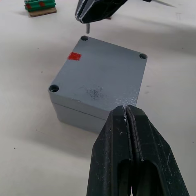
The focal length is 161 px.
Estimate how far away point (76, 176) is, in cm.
13.3
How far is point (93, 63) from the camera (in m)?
0.142
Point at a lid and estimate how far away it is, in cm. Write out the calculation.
Position in the image: (97, 77)
Edge pixels: (62, 67), (139, 91)
Size in the image = √((139 - 62)² + (91 - 67)²) = 81 px
Actual size ≈ 6.6 cm
Distance from the camera = focal length × actual size / size in the image = 161 × 6.6 / 81 = 13.1 cm
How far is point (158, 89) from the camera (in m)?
0.198
